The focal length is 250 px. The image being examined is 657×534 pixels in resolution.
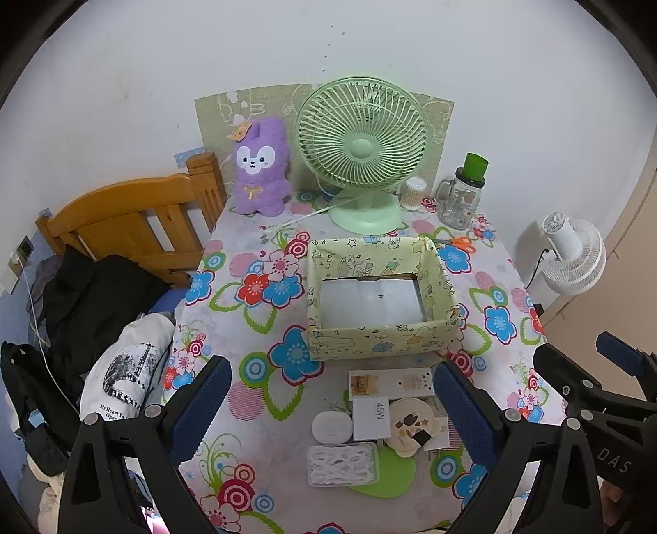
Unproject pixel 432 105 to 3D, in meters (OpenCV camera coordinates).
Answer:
(0.234, -0.418, 0.434)

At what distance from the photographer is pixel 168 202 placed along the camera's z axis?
0.563 metres

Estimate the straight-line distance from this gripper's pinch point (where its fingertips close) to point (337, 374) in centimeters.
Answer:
23.5

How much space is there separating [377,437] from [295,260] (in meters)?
0.343

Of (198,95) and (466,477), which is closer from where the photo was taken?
(466,477)

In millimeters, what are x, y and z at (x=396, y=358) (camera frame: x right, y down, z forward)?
(100, 108, 362)

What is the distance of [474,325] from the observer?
39.7 cm

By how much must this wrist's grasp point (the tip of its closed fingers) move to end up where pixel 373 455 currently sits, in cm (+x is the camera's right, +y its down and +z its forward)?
(5.3, 17.5, 12.9)

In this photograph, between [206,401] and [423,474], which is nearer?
[206,401]

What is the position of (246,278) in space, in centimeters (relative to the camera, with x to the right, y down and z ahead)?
(-15.8, -1.6, 45.2)

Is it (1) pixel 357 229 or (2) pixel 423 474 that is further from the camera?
(1) pixel 357 229

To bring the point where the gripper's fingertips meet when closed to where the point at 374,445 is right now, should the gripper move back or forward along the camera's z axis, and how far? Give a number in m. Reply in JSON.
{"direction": "forward", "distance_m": 0.139}

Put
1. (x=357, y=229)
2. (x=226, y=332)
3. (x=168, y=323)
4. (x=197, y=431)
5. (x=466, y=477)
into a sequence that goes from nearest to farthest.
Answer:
(x=197, y=431) → (x=466, y=477) → (x=226, y=332) → (x=357, y=229) → (x=168, y=323)

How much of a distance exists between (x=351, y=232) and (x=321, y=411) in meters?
0.365

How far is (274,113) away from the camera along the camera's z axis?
0.456 meters

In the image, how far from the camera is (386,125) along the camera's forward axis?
0.299m

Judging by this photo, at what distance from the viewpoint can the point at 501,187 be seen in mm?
597

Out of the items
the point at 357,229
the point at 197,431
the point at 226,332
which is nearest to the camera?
the point at 197,431

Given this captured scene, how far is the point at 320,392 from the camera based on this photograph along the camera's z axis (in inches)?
13.01

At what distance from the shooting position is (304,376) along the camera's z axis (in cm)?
34.5

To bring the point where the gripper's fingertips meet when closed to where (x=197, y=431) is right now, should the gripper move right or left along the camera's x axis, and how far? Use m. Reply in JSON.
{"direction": "left", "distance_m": 0.049}

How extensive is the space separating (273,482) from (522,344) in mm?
478

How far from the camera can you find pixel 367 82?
0.262m

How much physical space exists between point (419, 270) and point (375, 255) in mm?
87

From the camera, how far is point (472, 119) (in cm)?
44.5

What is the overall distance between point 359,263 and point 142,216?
0.693 m

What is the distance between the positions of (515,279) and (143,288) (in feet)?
3.626
